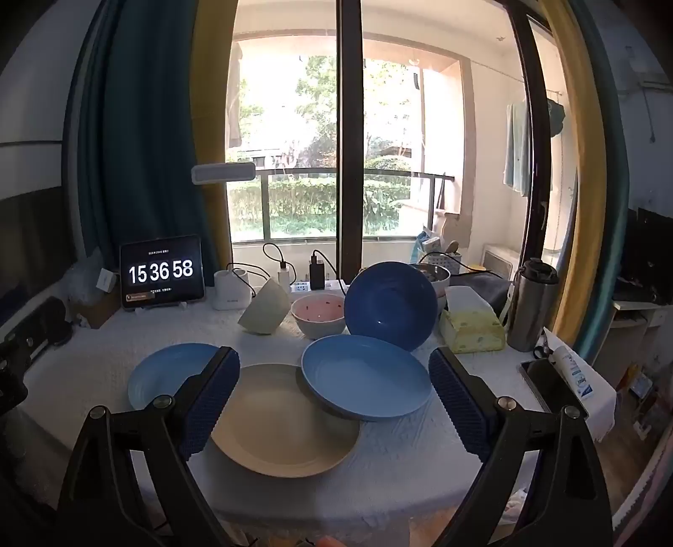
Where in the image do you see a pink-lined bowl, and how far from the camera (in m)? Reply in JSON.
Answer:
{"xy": [319, 314], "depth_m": 0.546}

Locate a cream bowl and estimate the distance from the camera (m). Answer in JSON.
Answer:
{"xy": [265, 312], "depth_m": 0.462}

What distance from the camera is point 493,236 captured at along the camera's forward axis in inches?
91.08

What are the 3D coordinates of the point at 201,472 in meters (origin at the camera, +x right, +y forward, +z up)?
(-0.156, 0.203, -0.231)

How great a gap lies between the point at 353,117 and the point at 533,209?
0.825 meters

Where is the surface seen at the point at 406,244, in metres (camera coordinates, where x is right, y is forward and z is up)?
(0.643, 2.319, 0.266)

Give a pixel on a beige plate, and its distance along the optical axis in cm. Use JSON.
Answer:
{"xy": [286, 422], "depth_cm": 30.1}

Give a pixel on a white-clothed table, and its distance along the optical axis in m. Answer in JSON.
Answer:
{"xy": [400, 443], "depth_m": 0.266}

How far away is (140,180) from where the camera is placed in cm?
52.4

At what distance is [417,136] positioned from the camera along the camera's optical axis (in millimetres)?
2125

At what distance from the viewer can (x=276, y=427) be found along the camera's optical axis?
0.291 meters

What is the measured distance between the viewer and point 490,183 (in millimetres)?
2120

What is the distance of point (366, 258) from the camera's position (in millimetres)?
2274

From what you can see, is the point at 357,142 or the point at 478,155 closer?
the point at 357,142

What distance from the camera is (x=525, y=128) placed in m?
1.228

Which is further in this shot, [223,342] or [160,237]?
[160,237]

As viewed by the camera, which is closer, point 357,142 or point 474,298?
point 474,298

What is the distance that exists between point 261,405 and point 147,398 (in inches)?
7.39

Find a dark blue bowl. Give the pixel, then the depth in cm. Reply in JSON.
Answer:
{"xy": [392, 306], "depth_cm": 51.7}

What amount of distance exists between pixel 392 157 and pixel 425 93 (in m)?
0.787

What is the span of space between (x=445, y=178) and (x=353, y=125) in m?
1.940

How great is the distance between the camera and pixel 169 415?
60 millimetres

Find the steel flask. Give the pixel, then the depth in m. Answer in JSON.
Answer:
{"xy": [533, 306], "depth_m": 0.370}
